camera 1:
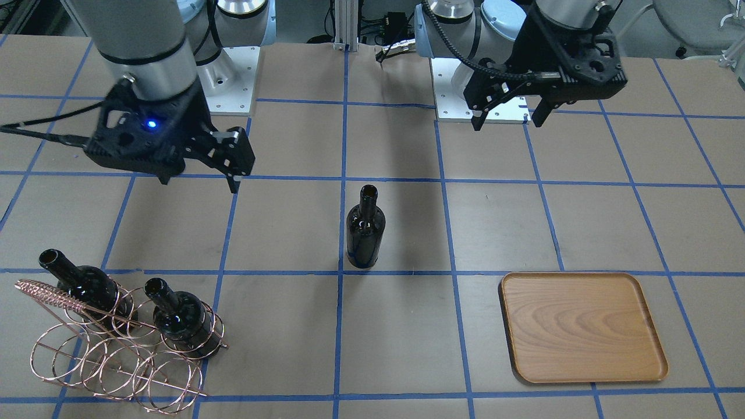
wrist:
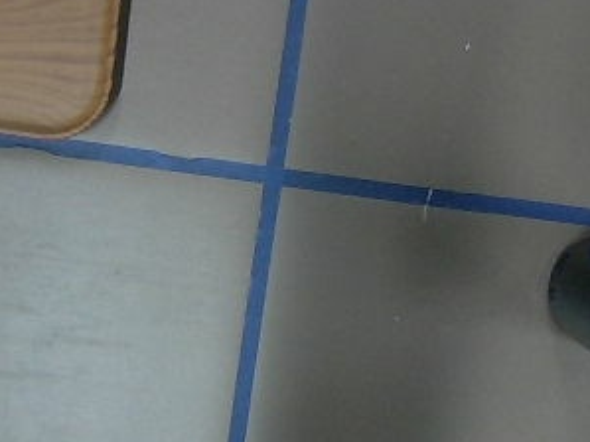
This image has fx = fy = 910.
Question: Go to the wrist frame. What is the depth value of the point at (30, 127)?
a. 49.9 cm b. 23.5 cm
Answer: a

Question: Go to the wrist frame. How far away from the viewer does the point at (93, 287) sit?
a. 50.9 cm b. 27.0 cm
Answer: a

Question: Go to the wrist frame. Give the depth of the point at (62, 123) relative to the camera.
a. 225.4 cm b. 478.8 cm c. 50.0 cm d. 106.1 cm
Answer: c

